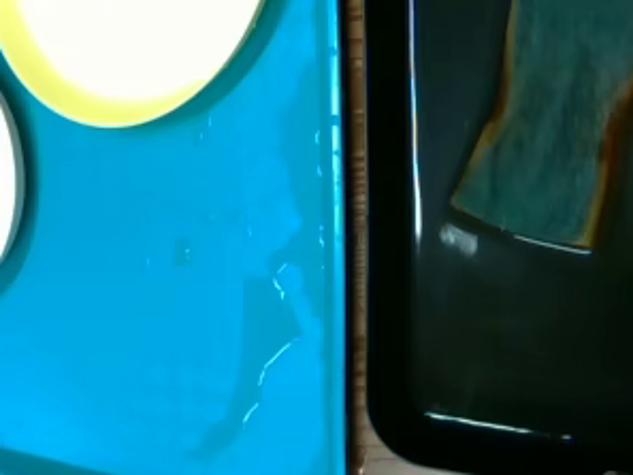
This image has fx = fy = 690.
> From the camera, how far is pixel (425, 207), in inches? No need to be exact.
Its depth is about 12 inches.
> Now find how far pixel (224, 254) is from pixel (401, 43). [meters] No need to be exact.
approx 0.14 meters
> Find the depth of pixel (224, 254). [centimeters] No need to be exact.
Approximately 35 centimeters.
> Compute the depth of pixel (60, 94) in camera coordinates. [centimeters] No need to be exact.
It's 37 centimeters away.
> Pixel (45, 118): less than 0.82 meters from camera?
Yep
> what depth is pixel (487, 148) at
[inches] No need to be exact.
It's about 11 inches away.
